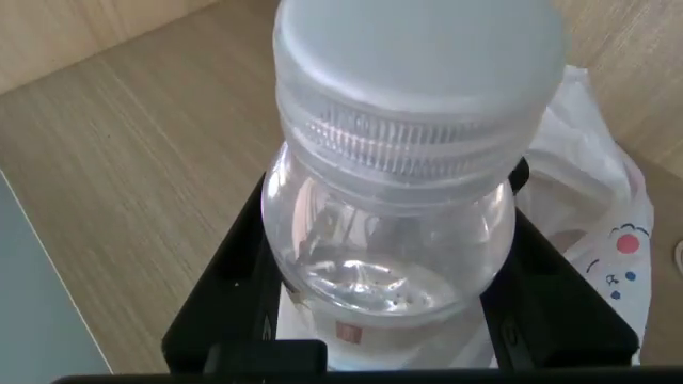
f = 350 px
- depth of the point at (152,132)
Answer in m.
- 0.351 m from the camera.
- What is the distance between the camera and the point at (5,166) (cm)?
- Looks like 32.2 cm.
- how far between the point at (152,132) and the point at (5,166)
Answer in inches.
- The distance is about 5.2 in.
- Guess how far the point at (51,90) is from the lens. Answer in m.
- The depth is 0.376 m.
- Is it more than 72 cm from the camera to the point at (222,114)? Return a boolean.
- False
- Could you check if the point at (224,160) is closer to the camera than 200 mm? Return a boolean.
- False
